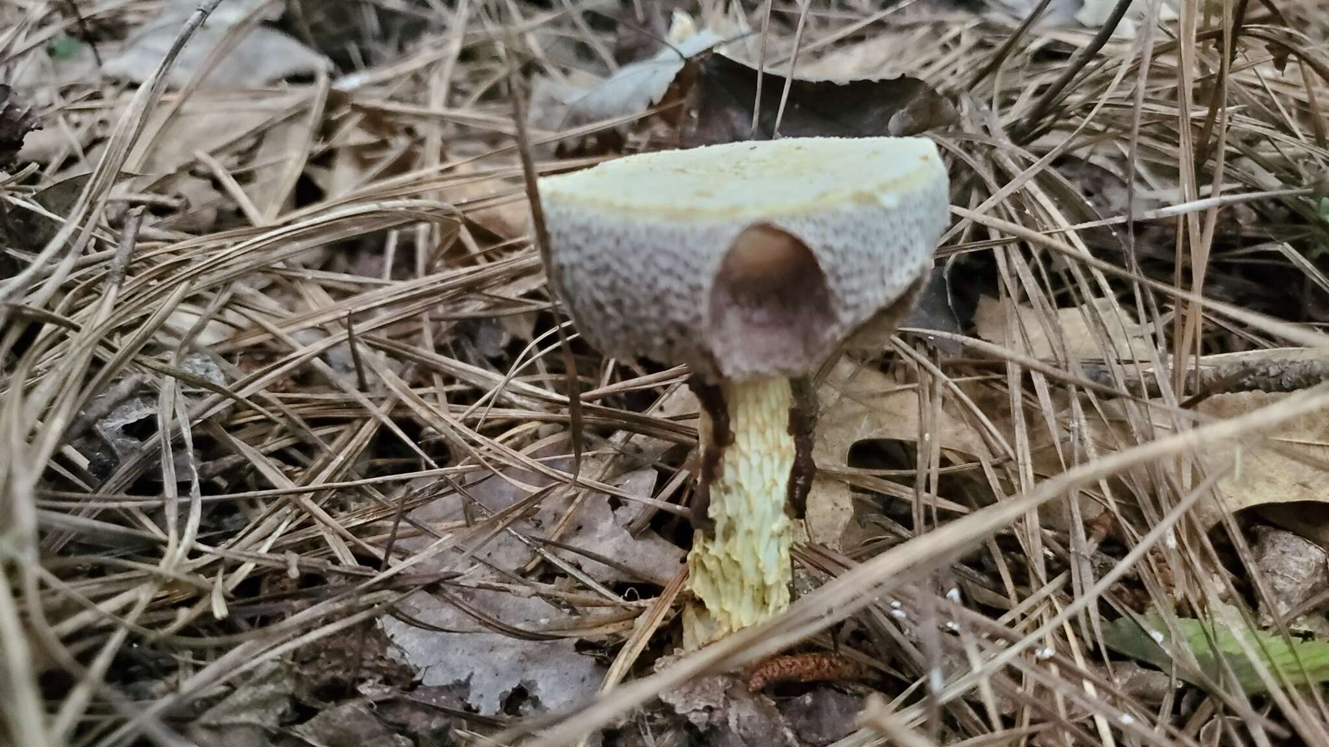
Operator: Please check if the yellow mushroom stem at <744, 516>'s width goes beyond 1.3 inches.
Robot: no
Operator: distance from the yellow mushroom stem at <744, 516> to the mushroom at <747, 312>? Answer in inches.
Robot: 1.6
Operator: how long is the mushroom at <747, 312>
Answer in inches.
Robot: 2.7
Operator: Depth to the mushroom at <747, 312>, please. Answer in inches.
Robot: 5.4
